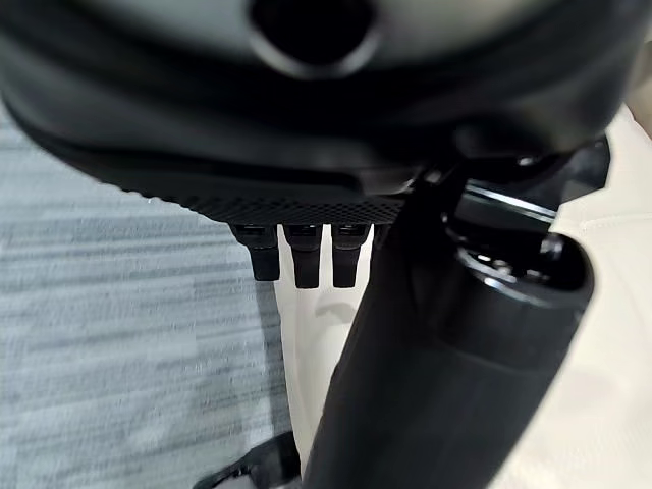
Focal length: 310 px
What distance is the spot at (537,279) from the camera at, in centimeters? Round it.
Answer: approximately 7 centimeters
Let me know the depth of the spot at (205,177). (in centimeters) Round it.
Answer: approximately 7 centimeters
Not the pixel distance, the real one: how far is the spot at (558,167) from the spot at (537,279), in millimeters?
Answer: approximately 24 millimeters
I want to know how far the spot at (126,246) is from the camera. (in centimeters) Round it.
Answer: approximately 63 centimeters
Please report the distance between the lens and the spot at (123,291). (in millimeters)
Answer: approximately 607 millimeters
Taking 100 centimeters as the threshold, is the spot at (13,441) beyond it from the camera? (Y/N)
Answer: N
